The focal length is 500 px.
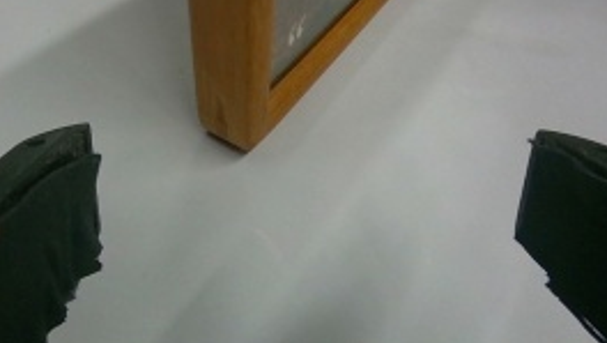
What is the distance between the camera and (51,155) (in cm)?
7.6

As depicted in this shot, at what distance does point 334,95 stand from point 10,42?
0.405ft

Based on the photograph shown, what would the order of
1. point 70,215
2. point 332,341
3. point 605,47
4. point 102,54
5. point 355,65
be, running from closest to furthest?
point 70,215 → point 332,341 → point 102,54 → point 355,65 → point 605,47

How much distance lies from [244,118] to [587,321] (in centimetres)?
10.2

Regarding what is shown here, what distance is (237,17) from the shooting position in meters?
0.129

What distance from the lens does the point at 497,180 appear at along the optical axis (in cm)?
18.5

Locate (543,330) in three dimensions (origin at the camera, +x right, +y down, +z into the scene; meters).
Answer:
(0.069, 0.046, 0.155)

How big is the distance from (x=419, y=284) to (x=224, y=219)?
0.061 m

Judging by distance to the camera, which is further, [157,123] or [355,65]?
[355,65]

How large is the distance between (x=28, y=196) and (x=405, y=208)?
4.90 inches

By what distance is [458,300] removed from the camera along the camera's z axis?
15.4 centimetres

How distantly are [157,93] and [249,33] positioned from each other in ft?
0.191

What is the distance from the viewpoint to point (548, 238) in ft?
0.297

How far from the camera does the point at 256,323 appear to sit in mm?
136

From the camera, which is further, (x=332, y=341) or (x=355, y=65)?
(x=355, y=65)

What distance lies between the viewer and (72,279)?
0.269 ft

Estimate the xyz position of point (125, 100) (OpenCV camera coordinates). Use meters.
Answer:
(-0.063, -0.025, 0.170)

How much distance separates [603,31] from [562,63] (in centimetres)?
4.6

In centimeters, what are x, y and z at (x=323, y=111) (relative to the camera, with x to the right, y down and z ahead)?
(0.7, -2.3, 18.7)

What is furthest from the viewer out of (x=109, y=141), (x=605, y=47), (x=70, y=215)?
(x=605, y=47)

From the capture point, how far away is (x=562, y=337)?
0.507 ft

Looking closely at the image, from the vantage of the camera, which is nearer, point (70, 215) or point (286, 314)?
point (70, 215)

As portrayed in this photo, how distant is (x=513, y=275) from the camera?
163 millimetres
